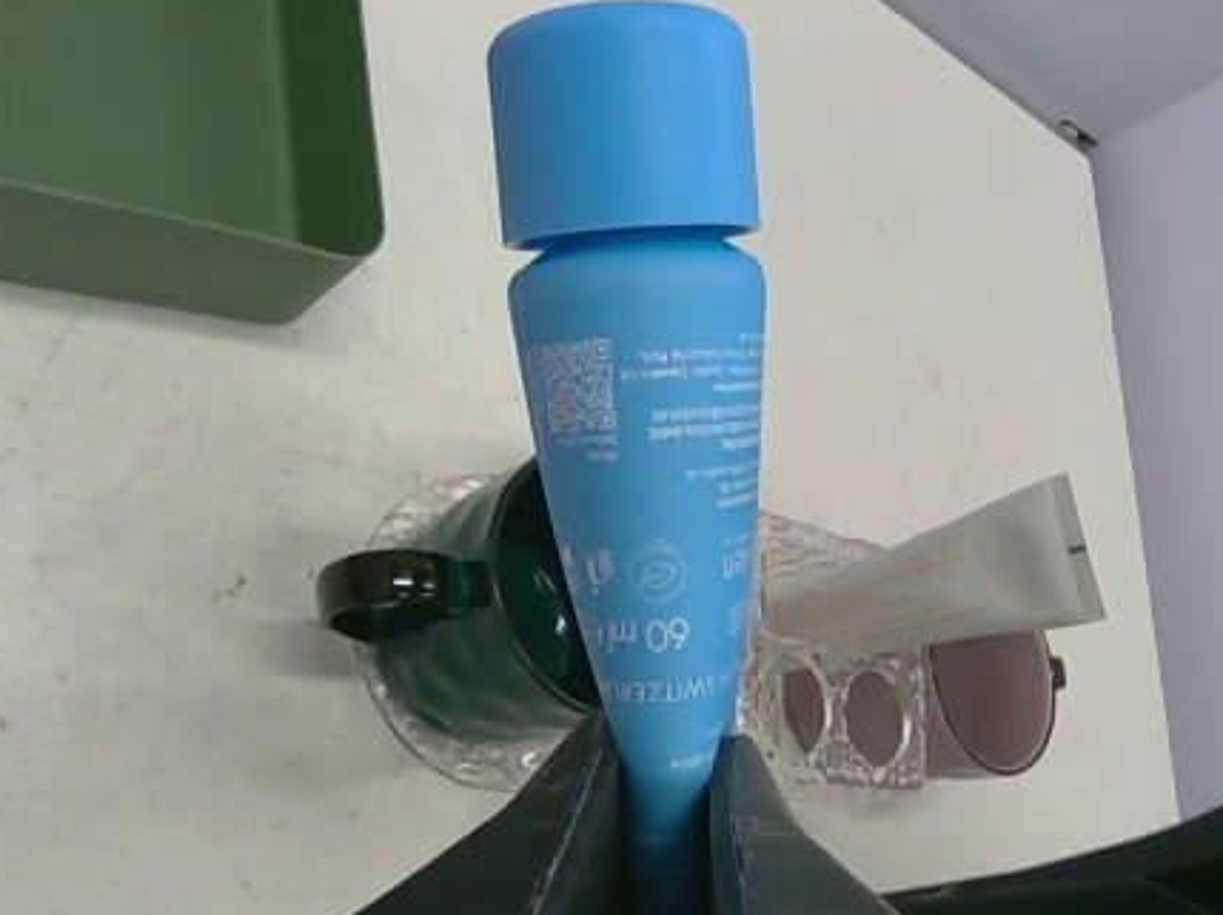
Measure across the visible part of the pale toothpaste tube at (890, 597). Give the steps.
True span ~ 11.0 cm
Edge pixels: (769, 630), (1083, 546)
Span in the image = sqrt((1083 - 769)**2 + (630 - 546)**2) = 325 px
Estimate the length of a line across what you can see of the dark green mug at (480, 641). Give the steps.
True span ~ 7.6 cm
Edge pixels: (421, 527), (530, 737)
Span in the image = sqrt((530 - 421)**2 + (737 - 527)**2) = 237 px
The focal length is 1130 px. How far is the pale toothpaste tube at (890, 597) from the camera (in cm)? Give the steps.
Depth = focal length * true span / span in the image = 1130 * 11.0 / 325 = 38.2 cm
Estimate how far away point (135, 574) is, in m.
0.334
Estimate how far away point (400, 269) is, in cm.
41.8
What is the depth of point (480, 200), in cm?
45.0
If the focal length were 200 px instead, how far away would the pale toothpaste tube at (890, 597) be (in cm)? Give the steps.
Depth = focal length * true span / span in the image = 200 * 11.0 / 325 = 6.8 cm
